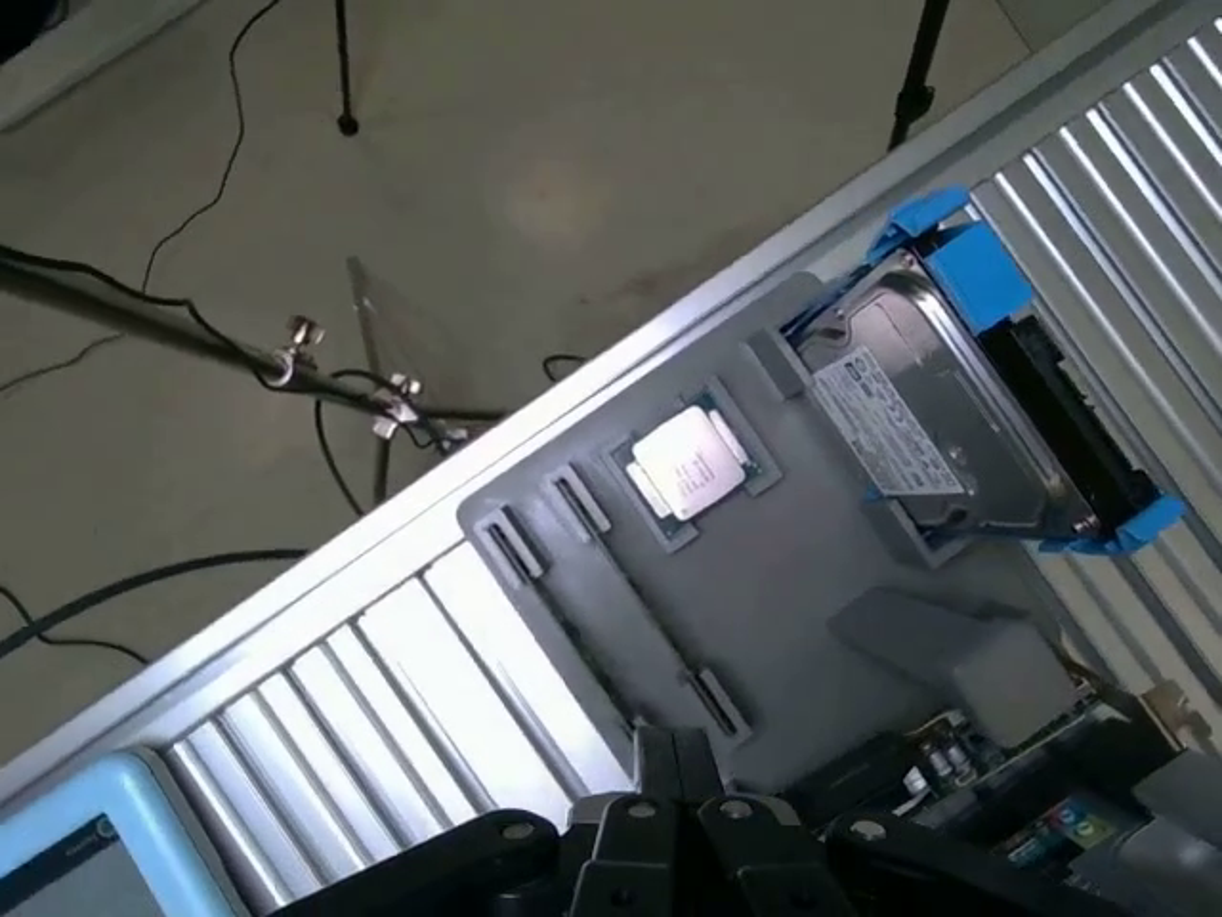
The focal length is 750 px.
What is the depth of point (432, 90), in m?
1.257
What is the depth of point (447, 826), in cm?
35.4
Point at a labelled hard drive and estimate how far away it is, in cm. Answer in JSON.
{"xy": [909, 390], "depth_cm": 24.9}
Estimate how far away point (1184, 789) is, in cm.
28.5
